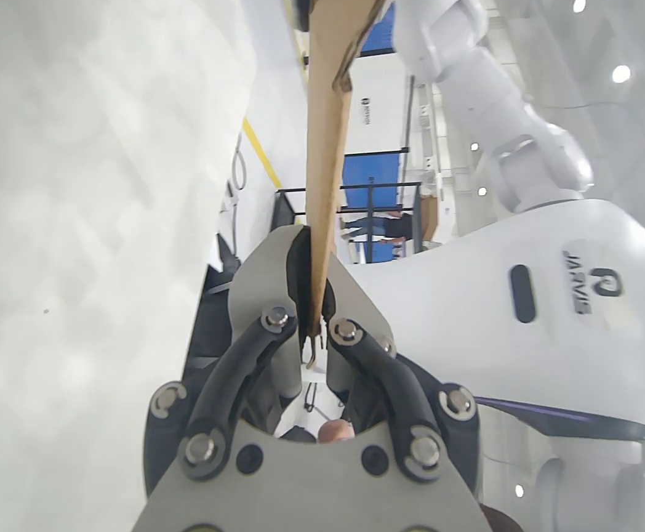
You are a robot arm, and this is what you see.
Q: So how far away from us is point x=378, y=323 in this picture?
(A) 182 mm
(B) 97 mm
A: B
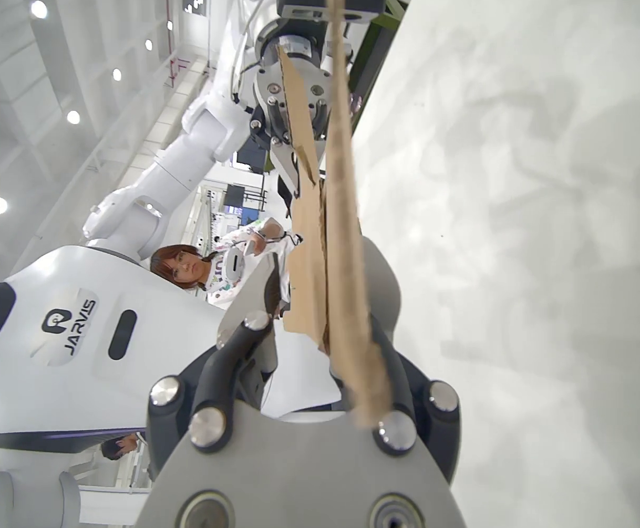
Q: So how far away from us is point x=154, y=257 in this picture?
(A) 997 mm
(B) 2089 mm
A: A
